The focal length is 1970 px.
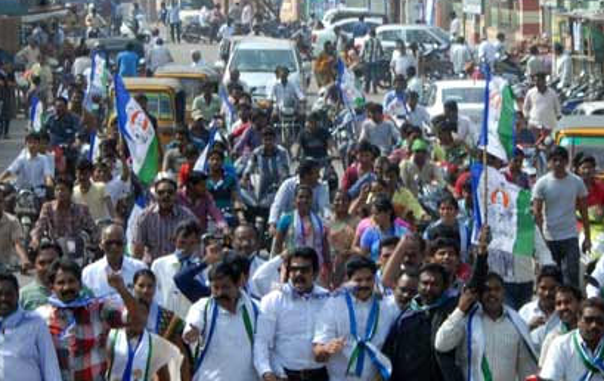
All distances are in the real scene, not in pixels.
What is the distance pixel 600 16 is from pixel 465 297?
96.4ft

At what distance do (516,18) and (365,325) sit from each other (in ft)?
160

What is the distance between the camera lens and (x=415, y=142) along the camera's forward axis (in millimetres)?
19273

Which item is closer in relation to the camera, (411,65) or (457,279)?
(457,279)

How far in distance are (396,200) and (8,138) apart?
2382 centimetres

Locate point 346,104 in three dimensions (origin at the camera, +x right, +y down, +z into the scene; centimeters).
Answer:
(73, -143, 3259)

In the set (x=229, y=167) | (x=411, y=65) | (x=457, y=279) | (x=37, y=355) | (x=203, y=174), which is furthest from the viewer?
(x=411, y=65)

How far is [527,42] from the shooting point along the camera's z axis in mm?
52294

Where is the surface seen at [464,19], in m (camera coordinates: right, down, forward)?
(5.31, -5.58, 64.45)

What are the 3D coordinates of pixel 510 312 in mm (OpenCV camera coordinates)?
(1086, 636, 10283)

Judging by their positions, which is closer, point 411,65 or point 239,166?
point 239,166

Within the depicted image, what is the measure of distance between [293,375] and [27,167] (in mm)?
11069

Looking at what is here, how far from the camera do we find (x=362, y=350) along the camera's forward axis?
10297mm

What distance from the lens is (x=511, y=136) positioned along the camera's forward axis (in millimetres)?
20265

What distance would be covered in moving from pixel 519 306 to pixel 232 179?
374cm

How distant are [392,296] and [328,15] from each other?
178 feet

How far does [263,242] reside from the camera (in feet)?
63.4

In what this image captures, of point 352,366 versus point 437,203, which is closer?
point 352,366

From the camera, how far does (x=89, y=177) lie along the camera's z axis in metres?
18.2

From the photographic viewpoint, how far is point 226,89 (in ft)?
98.4

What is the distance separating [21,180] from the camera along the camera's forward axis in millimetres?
20897

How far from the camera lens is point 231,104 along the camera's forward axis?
27083 millimetres

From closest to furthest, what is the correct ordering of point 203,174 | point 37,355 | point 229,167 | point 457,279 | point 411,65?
point 37,355, point 457,279, point 203,174, point 229,167, point 411,65
